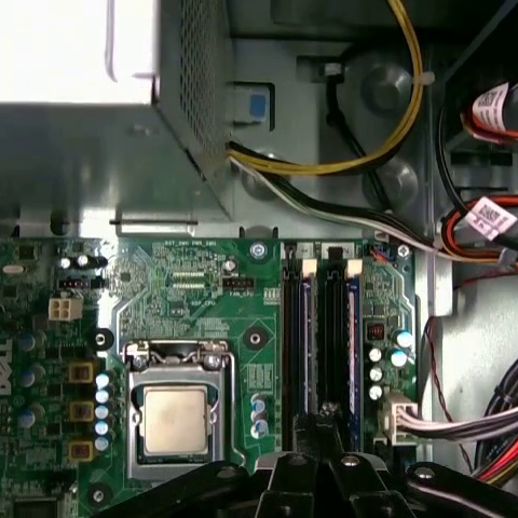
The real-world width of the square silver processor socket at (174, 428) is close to 3.1 cm.
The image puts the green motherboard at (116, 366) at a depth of 20.6 cm.
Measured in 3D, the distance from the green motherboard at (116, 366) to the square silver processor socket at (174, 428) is 4.1 cm.
